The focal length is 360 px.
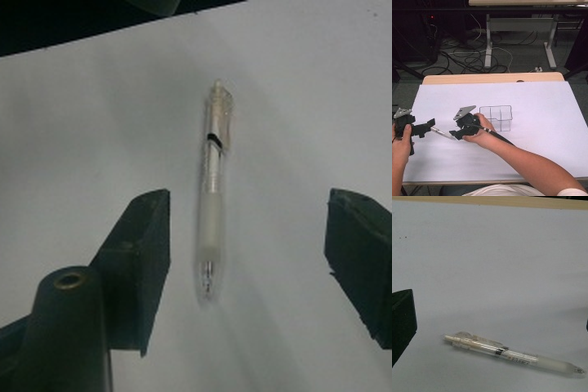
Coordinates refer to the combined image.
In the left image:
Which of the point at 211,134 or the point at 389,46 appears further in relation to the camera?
the point at 389,46

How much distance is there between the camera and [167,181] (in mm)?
206

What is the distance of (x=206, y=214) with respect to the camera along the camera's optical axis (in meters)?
0.191

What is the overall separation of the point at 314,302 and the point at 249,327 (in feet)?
0.108

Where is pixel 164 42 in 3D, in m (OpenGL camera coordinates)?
(-0.025, 0.121, -0.283)

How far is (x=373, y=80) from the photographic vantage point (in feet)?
0.817

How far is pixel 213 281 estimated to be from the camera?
17.1cm

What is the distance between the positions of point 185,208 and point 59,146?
9.3 centimetres

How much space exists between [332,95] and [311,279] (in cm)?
13.9

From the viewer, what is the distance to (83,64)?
27.2 cm

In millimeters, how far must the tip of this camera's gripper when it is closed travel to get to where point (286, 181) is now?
99

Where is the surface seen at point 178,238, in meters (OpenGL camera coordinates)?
(-0.009, -0.022, -0.185)

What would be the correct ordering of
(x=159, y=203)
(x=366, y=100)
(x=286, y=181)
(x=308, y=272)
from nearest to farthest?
1. (x=159, y=203)
2. (x=308, y=272)
3. (x=286, y=181)
4. (x=366, y=100)

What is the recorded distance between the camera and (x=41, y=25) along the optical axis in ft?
1.006

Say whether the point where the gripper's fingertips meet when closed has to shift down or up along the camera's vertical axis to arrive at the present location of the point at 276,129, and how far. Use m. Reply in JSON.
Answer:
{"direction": "up", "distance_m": 0.049}

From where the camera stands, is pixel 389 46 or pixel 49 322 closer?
pixel 49 322

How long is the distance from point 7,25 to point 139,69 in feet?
0.441

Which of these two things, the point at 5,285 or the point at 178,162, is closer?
the point at 5,285

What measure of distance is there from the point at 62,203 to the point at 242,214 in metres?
0.100

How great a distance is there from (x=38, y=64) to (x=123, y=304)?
0.256m

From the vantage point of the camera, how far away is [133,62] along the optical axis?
0.271 metres

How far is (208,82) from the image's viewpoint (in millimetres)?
255

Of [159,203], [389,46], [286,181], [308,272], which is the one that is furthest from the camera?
[389,46]

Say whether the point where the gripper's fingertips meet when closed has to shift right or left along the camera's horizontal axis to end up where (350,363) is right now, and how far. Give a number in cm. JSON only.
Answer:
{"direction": "right", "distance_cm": 5.0}

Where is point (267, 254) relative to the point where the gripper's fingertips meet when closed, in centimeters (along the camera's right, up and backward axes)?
(2.1, -2.3, -6.6)

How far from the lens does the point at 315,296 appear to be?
164 mm

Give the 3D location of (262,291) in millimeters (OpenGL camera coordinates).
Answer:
(32, -45, -167)
